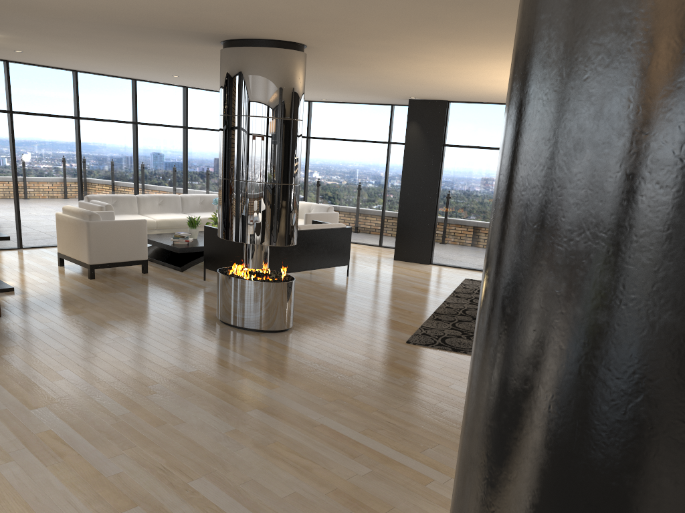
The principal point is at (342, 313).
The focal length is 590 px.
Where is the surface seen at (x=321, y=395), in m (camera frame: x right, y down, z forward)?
(-0.16, 0.64, 4.56)

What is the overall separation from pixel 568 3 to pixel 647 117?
0.21 m

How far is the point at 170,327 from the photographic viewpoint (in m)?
5.92

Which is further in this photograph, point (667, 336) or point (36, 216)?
point (36, 216)

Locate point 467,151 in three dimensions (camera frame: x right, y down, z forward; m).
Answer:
(2.07, -2.69, 9.80)

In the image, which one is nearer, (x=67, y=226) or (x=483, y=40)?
(x=483, y=40)

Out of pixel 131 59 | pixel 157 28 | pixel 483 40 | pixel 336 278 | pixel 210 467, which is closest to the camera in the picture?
pixel 210 467

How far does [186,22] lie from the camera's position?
475 cm

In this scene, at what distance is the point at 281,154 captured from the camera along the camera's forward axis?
550 cm

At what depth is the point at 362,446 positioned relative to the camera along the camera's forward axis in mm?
3819

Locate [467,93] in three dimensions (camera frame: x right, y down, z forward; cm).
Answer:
(179, -314, 845)

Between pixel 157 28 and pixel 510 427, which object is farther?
pixel 157 28

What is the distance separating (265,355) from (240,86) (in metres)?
2.48

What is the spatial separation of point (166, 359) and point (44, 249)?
17.9 feet

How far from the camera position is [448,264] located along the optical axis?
10.3m

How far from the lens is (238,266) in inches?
238

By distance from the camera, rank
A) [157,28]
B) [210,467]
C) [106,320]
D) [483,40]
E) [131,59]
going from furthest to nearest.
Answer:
[131,59] > [106,320] > [157,28] > [483,40] > [210,467]

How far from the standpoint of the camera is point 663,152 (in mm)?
825

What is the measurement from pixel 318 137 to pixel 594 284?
37.9 feet

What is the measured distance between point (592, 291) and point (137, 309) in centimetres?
613

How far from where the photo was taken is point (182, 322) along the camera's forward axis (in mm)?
6100

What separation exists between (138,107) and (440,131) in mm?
5131

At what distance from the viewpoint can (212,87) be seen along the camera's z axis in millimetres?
10494
